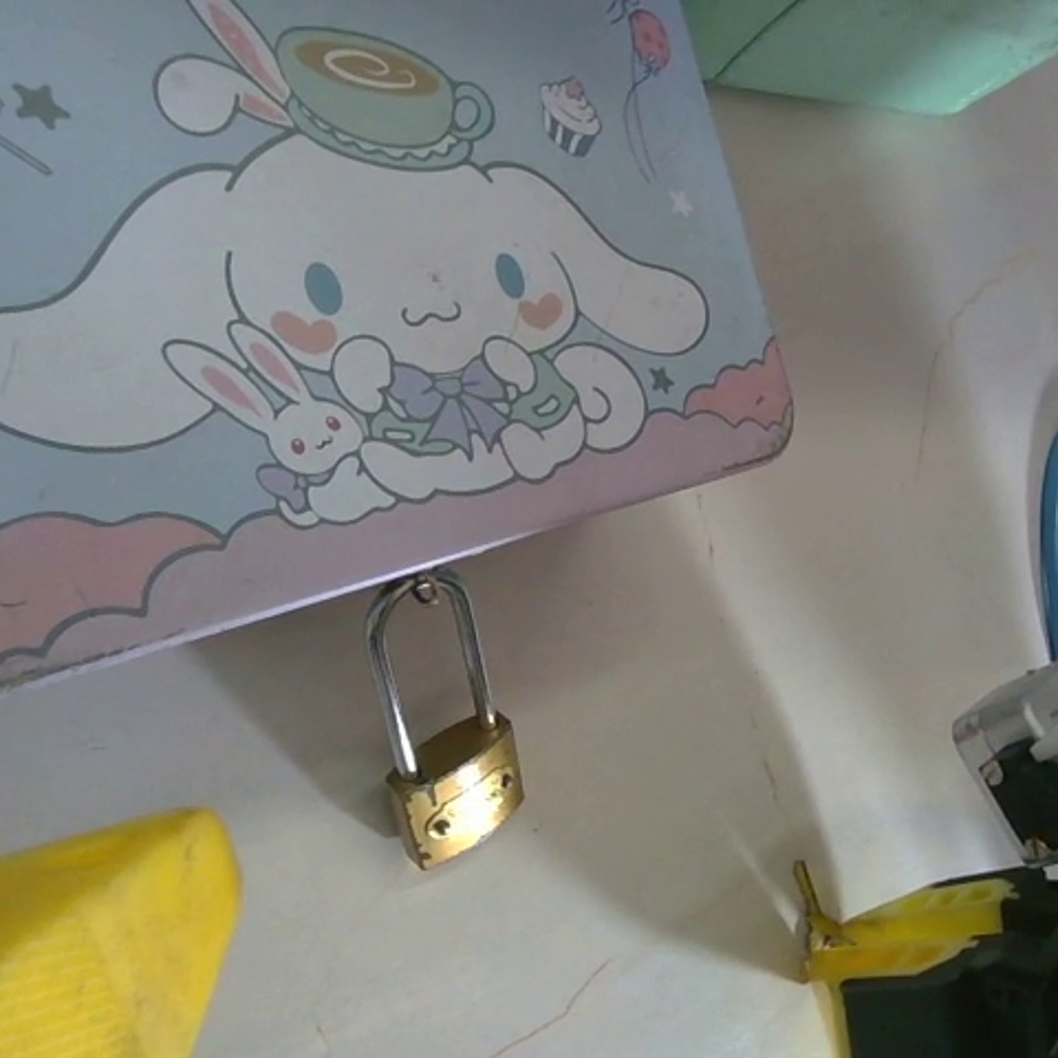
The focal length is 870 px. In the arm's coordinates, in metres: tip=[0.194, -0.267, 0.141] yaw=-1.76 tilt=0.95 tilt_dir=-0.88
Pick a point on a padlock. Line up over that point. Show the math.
Padlock: pixel (455, 783)
Where the gripper would land: (283, 796)
Error right in the picture ≈ 0.029 m
Error up in the picture ≈ 0.003 m
Picture right, in the arm's axes = (cos(yaw), sin(yaw)) = (cos(-1.76), sin(-1.76)) = (-0.188, -0.982)
Picture up, in the arm's axes = (-sin(yaw), cos(yaw)) = (0.982, -0.188)
Move = error right × picture right + error up × picture up = 0.029 × (-0.188, -0.982) + 0.003 × (0.982, -0.188) = (-0.003, -0.029) m
New position = tip + move = (0.194, -0.267) + (-0.003, -0.029) = (0.191, -0.296) m
Length of the move = √((-0.003)² + (-0.029)²) = 0.029 m
Lined up already (within 0.02 m)? 0.029 ≥ 0.02, so no
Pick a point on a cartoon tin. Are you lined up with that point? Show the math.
Cartoon tin: pixel (344, 331)
Where the gripper would land: (283, 796)
Error right in the picture ≈ -0.021 m, after correcting for the viewing angle (in raw pixels, the point is right of the landing spot)
Error up in the picture ≈ 0.074 m
Picture right, in the arm's axes = (cos(yaw), sin(yaw)) = (cos(-1.76), sin(-1.76)) = (-0.188, -0.982)
Picture up, in the arm's axes = (-sin(yaw), cos(yaw)) = (0.982, -0.188)
Move = error right × picture right + error up × picture up = -0.021 × (-0.188, -0.982) + 0.074 × (0.982, -0.188) = (0.077, 0.007) m
New position = tip + move = (0.194, -0.267) + (0.077, 0.007) = (0.271, -0.260) m
Length of the move = √(0.077² + 0.007²) = 0.077 m
Lined up (within 0.02 m)? 0.077 ≥ 0.02, so no
